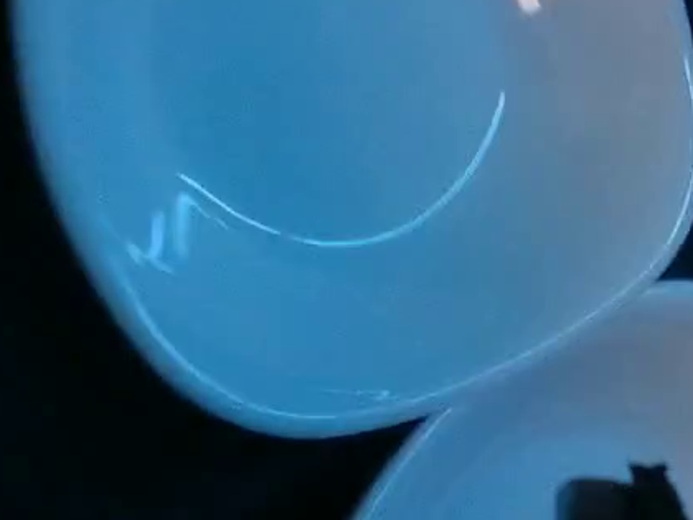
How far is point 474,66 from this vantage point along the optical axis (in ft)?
0.952

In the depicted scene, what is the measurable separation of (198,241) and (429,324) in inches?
1.74

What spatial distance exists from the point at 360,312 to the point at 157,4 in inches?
2.58

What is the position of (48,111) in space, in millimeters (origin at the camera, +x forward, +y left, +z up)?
(241, 47, 24)

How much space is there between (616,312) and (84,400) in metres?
0.098

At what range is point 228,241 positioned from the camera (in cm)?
26.9

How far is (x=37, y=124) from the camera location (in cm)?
24.1

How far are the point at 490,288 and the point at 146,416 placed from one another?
6.7 centimetres

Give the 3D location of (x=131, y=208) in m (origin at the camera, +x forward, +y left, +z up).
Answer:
(0.254, 0.036, 0.009)

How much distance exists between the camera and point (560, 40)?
0.948 ft

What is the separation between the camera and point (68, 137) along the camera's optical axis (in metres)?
0.244

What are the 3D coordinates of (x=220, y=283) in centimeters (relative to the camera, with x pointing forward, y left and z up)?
(26.2, 2.2, -0.4)

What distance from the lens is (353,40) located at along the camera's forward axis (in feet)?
0.927

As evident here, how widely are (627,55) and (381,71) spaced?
0.048 meters

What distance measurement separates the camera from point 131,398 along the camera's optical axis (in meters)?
0.273

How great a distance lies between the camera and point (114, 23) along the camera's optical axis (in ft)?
0.844

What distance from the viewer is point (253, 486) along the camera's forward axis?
283 mm

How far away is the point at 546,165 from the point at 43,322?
9.8 centimetres
